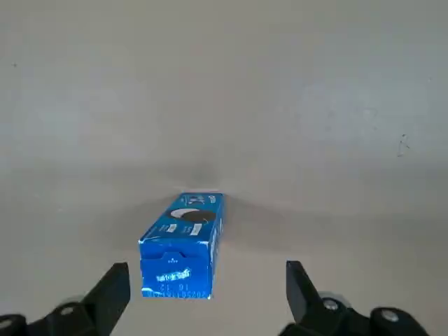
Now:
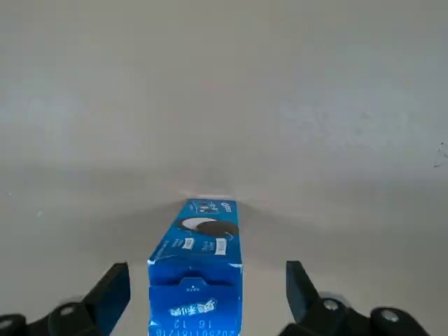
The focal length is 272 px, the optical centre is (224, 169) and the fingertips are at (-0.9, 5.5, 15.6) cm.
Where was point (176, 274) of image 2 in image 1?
[159, 250]
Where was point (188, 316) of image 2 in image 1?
[170, 281]
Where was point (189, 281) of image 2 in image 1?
[169, 255]
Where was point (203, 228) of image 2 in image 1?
[187, 216]
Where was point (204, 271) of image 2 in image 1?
[181, 248]
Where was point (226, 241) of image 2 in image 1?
[201, 225]
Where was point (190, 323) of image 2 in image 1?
[172, 286]
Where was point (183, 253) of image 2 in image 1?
[166, 234]
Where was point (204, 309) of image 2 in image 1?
[182, 276]
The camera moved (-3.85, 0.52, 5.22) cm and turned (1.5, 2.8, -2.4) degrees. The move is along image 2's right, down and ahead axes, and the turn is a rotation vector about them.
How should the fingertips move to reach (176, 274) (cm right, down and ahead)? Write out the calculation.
Same point in image 1: (159, 250)
Lens distortion: small
Without the rotation = (159, 250) rotated by (-1.5, -2.8, 2.4) degrees = (141, 256)
Parallax in x = 141 − 176 = -35 px
Pixels from centre = 141 − 224 = -83 px
Depth = (focal length × move right − pixels from centre × move ahead) / parallax = (272 × (-3.85) − (-83) × 5.22) / (-35) = (-1047.2 − (-433.26)) / (-35) = -613.94 / (-35) = 17.5 cm
Right of the camera = (x − centre x) × depth / focal length = (176 − 224) × 17.5 / 272 = -3.1 cm
Down from the camera = (y − centre y) × depth / focal length = (274 − 169) × 17.5 / 272 = 6.8 cm
Offset = (right, down, depth) − fingertips = (-3.1, 6.8, 17.5) − (-0.9, 5.5, 15.6) = (-2.2, 1.3, 1.9) cm
Between the fingers? no
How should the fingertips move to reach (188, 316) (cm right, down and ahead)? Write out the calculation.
Same point in image 1: (170, 281)
Lens distortion: small
Without the rotation = (170, 281) rotated by (-1.5, -2.8, 2.4) degrees = (150, 288)
Parallax in x = 150 − 188 = -38 px
Pixels from centre = 150 − 224 = -74 px
Depth = (focal length × move right − pixels from centre × move ahead) / parallax = (272 × (-3.85) − (-74) × 5.22) / (-38) = (-1047.2 − (-386.28)) / (-38) = -660.92 / (-38) = 17.4 cm
Right of the camera = (x − centre x) × depth / focal length = (188 − 224) × 17.4 / 272 = -2.3 cm
Down from the camera = (y − centre y) × depth / focal length = (316 − 169) × 17.4 / 272 = 9.4 cm
Offset = (right, down, depth) − fingertips = (-2.3, 9.4, 17.4) − (-0.9, 5.5, 15.6) = (-1.4, 3.9, 1.8) cm
Between the fingers? no
